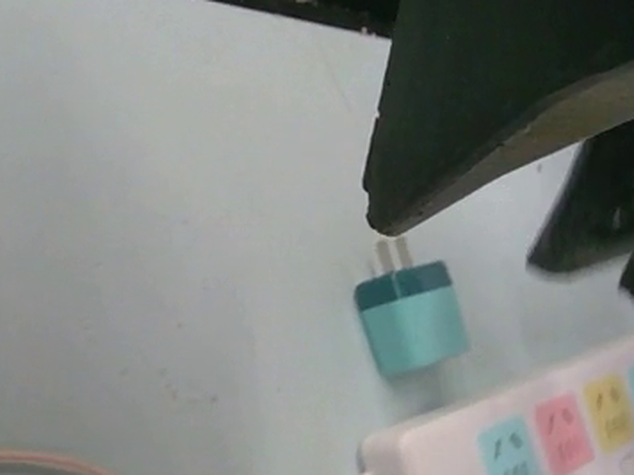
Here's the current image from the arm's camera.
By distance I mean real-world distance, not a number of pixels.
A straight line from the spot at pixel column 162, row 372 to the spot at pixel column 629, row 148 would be 7.0 in long.
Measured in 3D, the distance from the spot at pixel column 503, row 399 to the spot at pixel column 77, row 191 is 8.4 in.
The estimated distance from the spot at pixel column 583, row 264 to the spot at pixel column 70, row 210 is 7.3 in.
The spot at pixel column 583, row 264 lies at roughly 10.8 in from the camera.
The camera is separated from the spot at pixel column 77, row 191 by 11.7 in.
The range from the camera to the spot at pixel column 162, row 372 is 11.6 in.
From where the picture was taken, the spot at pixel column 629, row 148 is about 10.5 in away.
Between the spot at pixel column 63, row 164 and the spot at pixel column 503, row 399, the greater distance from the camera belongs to the spot at pixel column 503, row 399.
